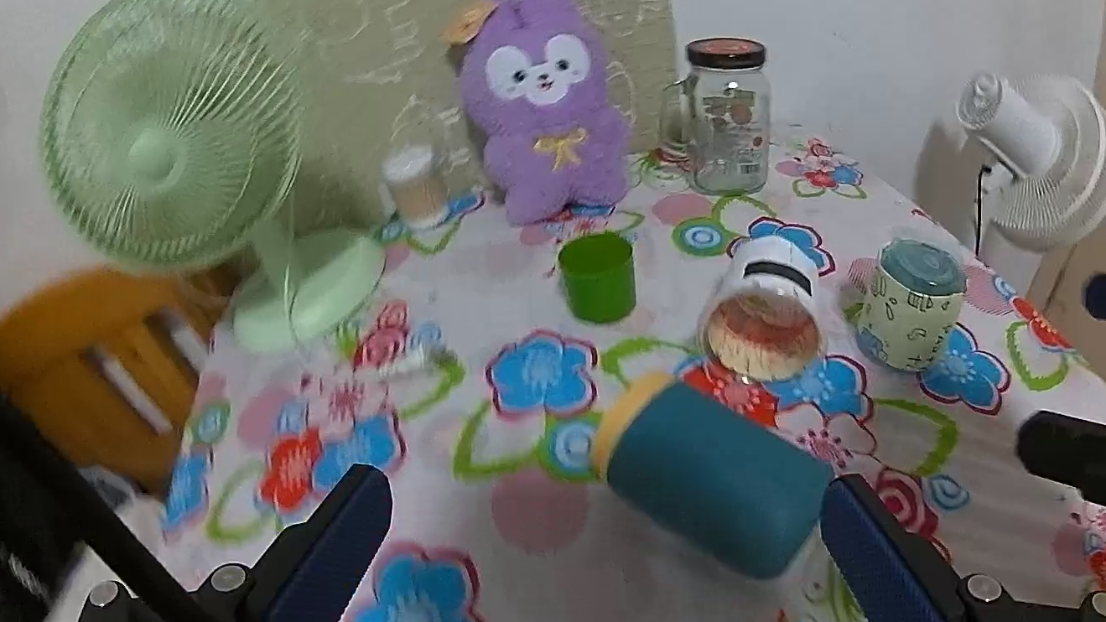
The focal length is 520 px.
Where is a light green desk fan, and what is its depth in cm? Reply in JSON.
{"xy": [176, 174], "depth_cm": 23.9}
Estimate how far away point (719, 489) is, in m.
0.214
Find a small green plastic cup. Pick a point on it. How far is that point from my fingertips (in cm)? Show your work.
Where the fingertips would meet: at (601, 456), depth ≈ 13.1 cm
Small green plastic cup: at (599, 261), depth ≈ 37.5 cm
Ahead = object depth - fingertip depth = 37.5 - 13.1 = 24.4 cm
Right of the fingertips ≈ -0.2 cm
Down from the fingertips ≈ -7.9 cm
Distance = √(ahead² + right² + down²) = √(24.4² + (-0.2)² + (-7.9)²) = 25.6 cm
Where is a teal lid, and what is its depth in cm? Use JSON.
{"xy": [931, 272], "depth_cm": 26.5}
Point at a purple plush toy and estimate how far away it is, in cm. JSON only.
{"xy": [535, 68], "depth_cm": 41.5}
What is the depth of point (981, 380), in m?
0.284
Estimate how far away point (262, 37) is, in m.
0.238
